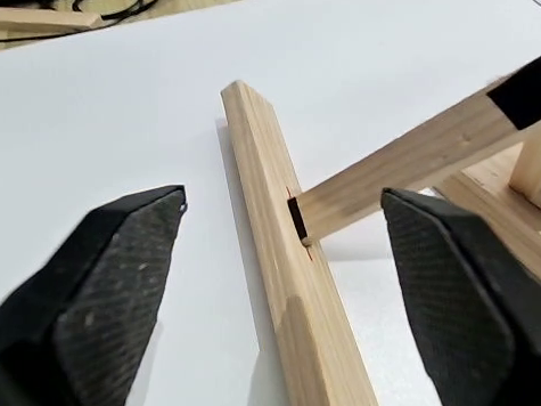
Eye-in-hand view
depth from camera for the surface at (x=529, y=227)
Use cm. In this image, the depth of the surface at (x=529, y=227) is roughly 17.5 cm.
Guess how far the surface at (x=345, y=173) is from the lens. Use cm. The photo places the surface at (x=345, y=173) at a depth of 17.0 cm.
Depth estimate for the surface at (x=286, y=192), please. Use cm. Relative to the camera, the surface at (x=286, y=192) sits at a depth of 19.6 cm.
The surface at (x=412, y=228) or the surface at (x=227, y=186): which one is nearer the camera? Looking at the surface at (x=412, y=228) and the surface at (x=227, y=186), what sits nearer the lens is the surface at (x=412, y=228).
